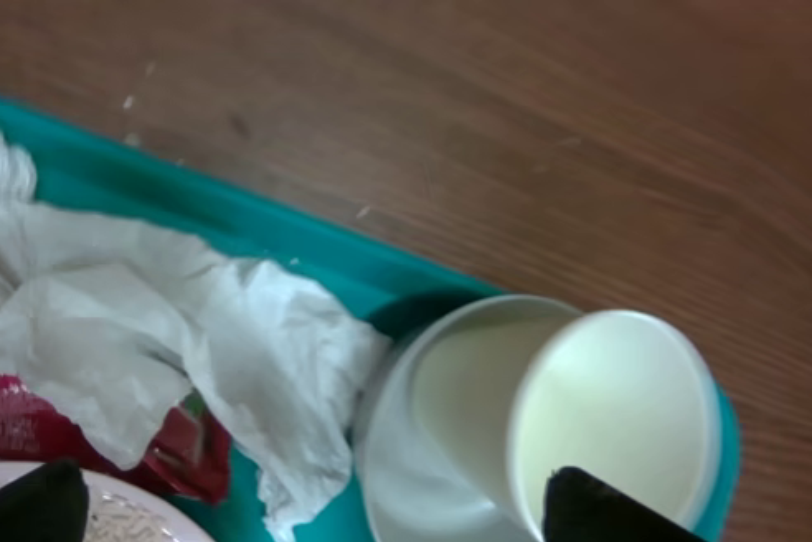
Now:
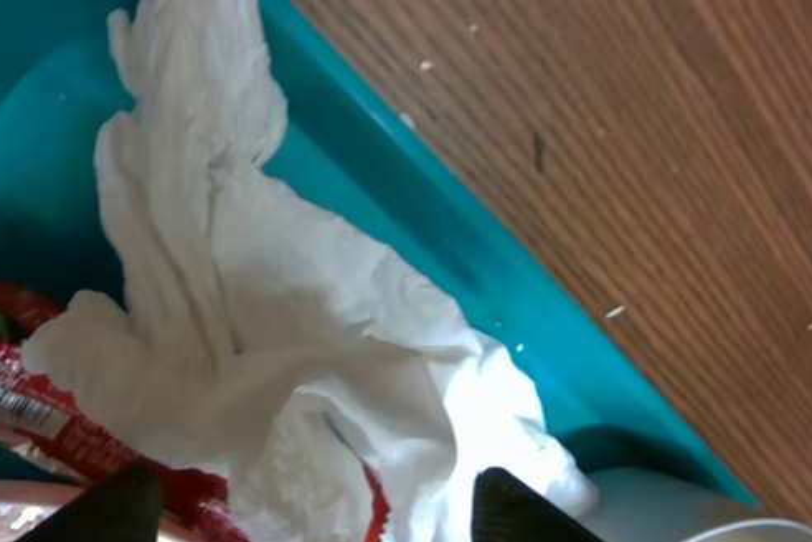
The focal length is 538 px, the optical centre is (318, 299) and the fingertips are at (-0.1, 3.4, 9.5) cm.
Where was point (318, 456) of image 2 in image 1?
[103, 349]
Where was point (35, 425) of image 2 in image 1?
out of view
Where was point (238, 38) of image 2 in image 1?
out of view
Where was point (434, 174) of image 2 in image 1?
[163, 169]
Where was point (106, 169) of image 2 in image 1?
out of view
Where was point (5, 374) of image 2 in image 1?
out of view
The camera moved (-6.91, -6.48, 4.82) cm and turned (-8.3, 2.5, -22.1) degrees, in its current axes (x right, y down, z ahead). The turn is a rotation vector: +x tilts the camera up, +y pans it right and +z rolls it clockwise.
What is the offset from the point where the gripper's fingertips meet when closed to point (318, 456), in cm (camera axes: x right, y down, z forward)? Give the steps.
Match in image 1: (103, 349)
Lens distortion: small
Corrected for the turn = (103, 349) rotated by (8.3, -2.5, 22.1) degrees = (86, 182)
Parallax in y = 182 - 456 = -274 px
Pixels from centre = 182 - 299 = -117 px
Depth = (focal length * move down - pixels from centre * move ahead) / parallax = (538 * (-6.48) - (-117) * 4.82) / (-274) = (-3486.24 - (-563.94)) / (-274) = -2922.3 / (-274) = 10.7 cm
Right of the camera = (x - centre x) * depth / focal length = (318 - 318) * 10.7 / 538 = 0.0 cm
Down from the camera = (y - centre y) * depth / focal length = (456 - 299) * 10.7 / 538 = 3.1 cm
Offset = (right, down, depth) - fingertips = (0.0, 3.1, 10.7) - (-0.1, 3.4, 9.5) = (0.1, -0.3, 1.2) cm
Is that point where the fingertips would close? maybe
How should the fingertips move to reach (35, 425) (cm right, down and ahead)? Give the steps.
Match in image 1: out of view, so can't triangulate
Depth ~ 13.0 cm
Right of the camera = (x - centre x) * depth / focal length = (35 - 318) * 13.0 / 538 = -6.8 cm
Down from the camera = (y - centre y) * depth / focal length = (425 - 299) * 13.0 / 538 = 3.0 cm
Offset = (right, down, depth) - fingertips = (-6.8, 3.0, 13.0) - (-0.1, 3.4, 9.5) = (-6.7, -0.4, 3.5) cm
Is that point where the fingertips would close? no
